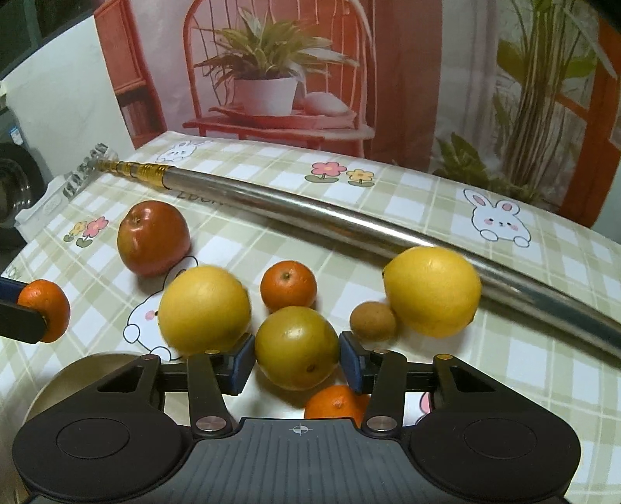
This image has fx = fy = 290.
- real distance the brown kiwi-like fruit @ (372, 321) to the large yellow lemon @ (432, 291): 40 mm.
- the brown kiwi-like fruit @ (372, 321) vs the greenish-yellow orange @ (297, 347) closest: The greenish-yellow orange.
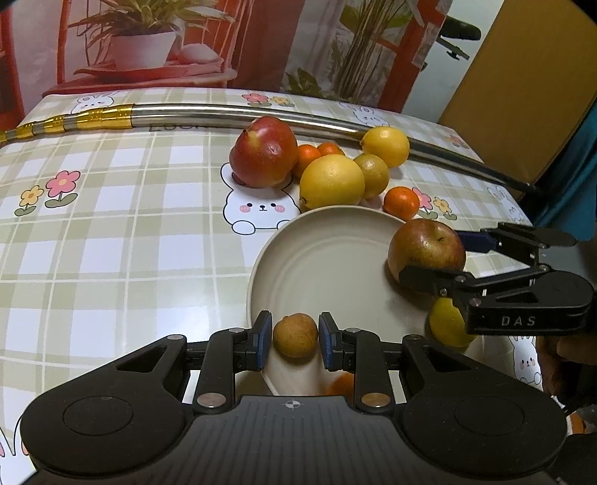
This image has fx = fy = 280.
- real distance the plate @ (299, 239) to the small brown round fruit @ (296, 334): 86 mm.
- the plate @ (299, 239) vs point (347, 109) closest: The plate @ (299, 239).
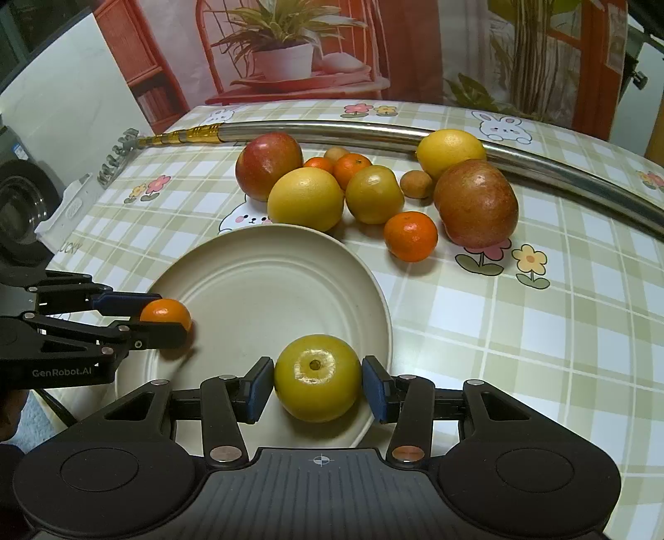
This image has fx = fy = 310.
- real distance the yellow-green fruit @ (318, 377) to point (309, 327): 76 mm.
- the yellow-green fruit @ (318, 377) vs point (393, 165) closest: The yellow-green fruit @ (318, 377).
